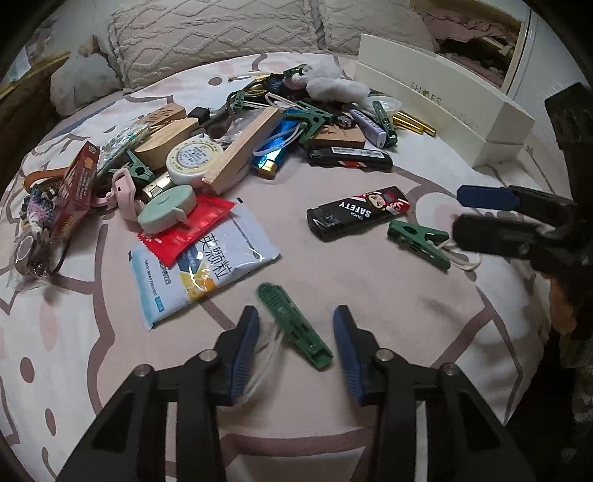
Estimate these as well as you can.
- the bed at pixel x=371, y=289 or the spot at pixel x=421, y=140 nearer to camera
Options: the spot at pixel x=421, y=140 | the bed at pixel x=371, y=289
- the bed at pixel x=371, y=289
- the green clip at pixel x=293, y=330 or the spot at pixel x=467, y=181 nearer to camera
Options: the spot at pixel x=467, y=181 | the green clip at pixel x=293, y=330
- the green clip at pixel x=293, y=330
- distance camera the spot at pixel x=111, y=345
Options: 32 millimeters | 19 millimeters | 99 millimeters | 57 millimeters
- 99 millimeters
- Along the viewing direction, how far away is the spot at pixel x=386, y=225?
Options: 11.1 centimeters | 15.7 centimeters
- 15.7 centimeters
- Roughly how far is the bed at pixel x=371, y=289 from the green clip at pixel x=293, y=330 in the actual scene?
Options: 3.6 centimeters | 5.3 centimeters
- 5.3 centimeters
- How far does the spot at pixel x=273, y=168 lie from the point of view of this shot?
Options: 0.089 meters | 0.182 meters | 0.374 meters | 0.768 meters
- 0.182 meters
